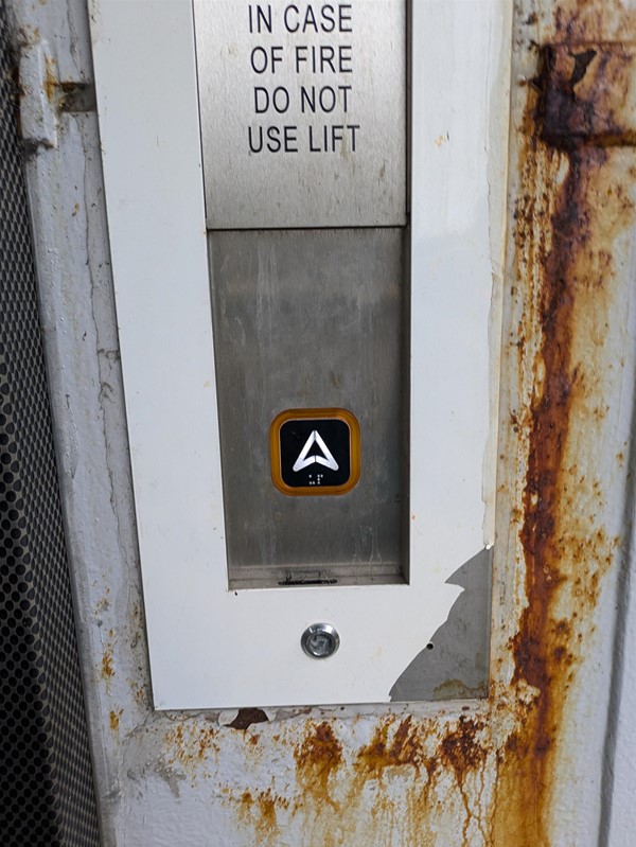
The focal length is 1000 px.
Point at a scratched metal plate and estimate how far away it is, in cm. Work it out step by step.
Location: (311, 375)
Endpoints: (304, 232), (314, 579)
Span in pixels = sqrt((314 - 304)**2 + (579 - 232)**2) = 347 px
Physical span ~ 17.7 cm
Distance = focal length * physical span / span in pixels = 1000 * 17.7 / 347 = 51.0 cm
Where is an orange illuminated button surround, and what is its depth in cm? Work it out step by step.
Location: (315, 452)
Endpoints: (269, 454), (359, 450)
Span in pixels = sqrt((359 - 269)**2 + (454 - 450)**2) = 90 px
Physical span ~ 4.7 cm
Distance = focal length * physical span / span in pixels = 1000 * 4.7 / 90 = 52.2 cm
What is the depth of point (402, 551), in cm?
53.0
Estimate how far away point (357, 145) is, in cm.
48.2
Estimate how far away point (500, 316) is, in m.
0.497
